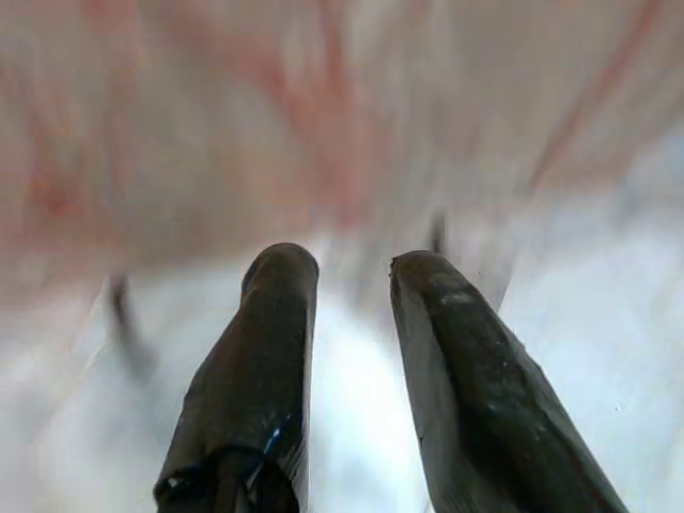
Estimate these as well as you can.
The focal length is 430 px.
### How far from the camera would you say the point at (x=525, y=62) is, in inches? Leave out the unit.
11.0

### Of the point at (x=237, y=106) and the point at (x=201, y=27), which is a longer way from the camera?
point at (x=237, y=106)

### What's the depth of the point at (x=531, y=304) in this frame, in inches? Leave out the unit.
30.0

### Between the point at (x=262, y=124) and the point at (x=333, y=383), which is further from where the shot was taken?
point at (x=333, y=383)

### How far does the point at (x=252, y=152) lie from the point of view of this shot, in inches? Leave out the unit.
11.9

